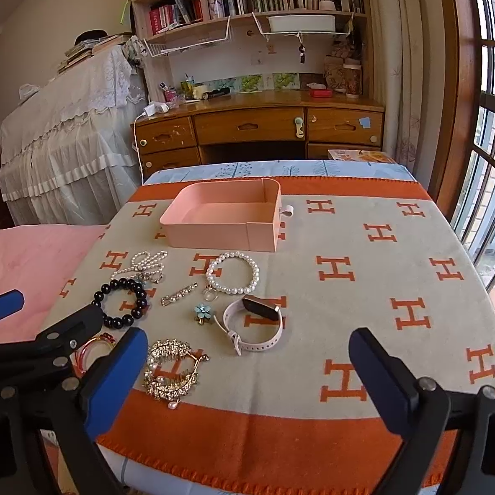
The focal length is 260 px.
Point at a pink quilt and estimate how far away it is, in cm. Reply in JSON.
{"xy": [34, 260], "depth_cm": 65.8}
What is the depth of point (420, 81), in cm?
63.3
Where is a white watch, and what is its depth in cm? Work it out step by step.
Pixel: (251, 303)
Opposite edges: (230, 339), (279, 306)
Span in pixels = √((279 − 230)² + (339 − 306)²) = 59 px
Actual span ≈ 6.0 cm
Distance from the camera = focal length × actual span ÷ span in pixels = 260 × 6.0 ÷ 59 = 26.4 cm
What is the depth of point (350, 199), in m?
0.433
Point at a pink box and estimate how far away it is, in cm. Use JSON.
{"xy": [227, 215], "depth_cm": 43.6}
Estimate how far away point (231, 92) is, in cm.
133.6
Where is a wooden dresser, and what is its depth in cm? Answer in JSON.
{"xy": [290, 124], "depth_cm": 96.1}
